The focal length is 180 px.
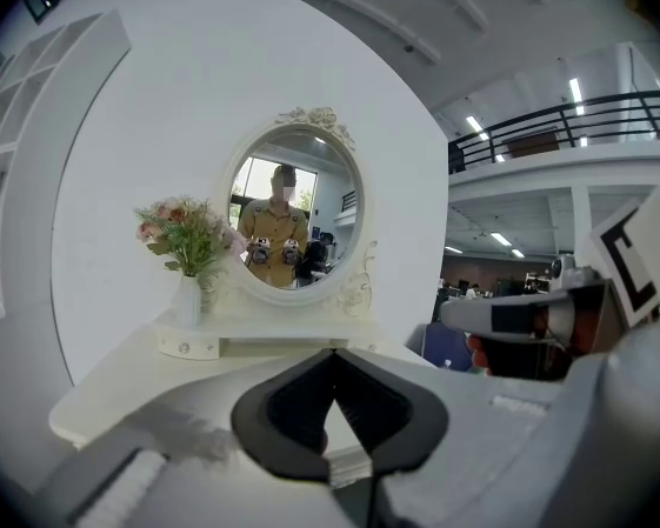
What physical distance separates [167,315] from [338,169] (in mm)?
720

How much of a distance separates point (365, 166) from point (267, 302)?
598 mm

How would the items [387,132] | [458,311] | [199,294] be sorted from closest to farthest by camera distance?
[458,311]
[199,294]
[387,132]

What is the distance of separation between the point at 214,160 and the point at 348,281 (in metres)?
0.600

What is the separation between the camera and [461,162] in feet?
8.432

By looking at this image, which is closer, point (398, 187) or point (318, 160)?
point (318, 160)

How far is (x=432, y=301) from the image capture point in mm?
966

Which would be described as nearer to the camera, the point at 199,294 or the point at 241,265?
the point at 199,294

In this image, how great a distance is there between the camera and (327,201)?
0.606 meters

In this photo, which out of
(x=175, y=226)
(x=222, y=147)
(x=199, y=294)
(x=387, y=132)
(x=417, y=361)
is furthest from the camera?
(x=387, y=132)

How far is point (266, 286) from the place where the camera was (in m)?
0.539

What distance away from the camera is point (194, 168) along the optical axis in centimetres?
41.2

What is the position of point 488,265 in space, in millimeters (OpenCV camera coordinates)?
(5370, 89, 4876)

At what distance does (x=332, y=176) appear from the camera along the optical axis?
601 millimetres

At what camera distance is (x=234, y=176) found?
1.511ft

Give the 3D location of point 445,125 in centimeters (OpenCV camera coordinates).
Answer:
(304.0, -359.2, 341.6)

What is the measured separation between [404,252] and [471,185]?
7.669ft

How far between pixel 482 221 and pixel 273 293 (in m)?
4.743

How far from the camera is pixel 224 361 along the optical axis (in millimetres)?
404

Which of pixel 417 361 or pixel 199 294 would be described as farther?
pixel 417 361

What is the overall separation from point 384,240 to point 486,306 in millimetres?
607

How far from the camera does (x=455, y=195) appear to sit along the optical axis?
7.417 ft

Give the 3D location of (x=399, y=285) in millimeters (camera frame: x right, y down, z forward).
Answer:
(315, 98, 778)
